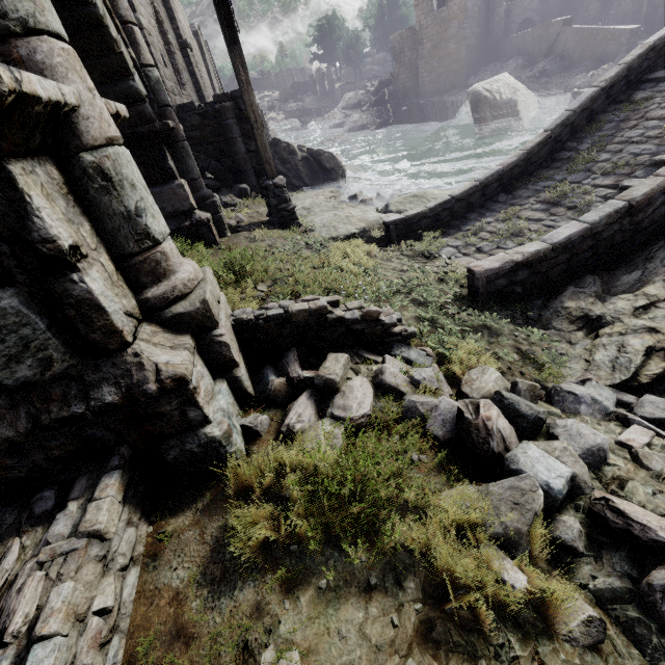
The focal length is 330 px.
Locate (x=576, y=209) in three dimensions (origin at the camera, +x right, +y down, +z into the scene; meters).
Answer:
(5.16, -2.61, 7.04)

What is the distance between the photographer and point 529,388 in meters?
3.71

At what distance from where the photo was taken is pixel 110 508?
6.93ft

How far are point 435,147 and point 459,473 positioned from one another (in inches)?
1088

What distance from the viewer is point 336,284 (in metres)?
5.55

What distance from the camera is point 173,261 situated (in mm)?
2895

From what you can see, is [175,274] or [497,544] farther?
[175,274]

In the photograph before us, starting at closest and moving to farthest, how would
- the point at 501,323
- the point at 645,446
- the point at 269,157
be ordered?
the point at 645,446 < the point at 501,323 < the point at 269,157

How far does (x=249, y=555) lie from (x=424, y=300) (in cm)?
437

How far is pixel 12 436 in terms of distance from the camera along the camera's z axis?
2240mm

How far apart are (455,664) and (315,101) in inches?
3146

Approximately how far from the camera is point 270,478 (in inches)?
105

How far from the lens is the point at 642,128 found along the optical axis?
738 centimetres

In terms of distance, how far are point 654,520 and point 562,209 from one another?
275 inches

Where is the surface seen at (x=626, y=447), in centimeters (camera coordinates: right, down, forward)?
(266, 104, 302)

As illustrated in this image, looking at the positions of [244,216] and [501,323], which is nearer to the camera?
[501,323]

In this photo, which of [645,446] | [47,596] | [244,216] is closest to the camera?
[47,596]

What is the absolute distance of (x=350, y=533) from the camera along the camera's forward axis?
2338mm

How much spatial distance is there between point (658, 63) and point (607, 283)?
283 inches

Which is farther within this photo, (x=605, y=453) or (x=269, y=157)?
(x=269, y=157)

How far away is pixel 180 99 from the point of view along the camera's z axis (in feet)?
43.7

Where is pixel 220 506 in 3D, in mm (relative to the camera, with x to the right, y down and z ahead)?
(-886, 1380, 2637)

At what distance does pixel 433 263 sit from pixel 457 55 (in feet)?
132
